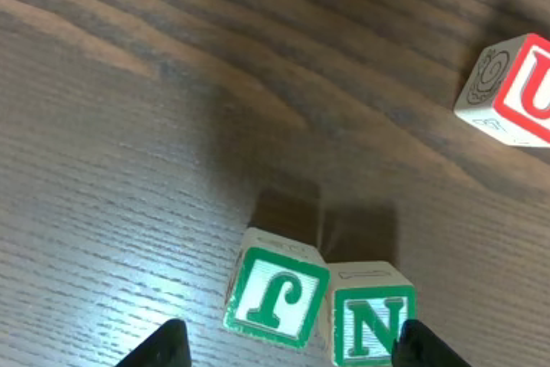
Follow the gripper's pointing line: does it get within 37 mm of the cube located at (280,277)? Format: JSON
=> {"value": true}
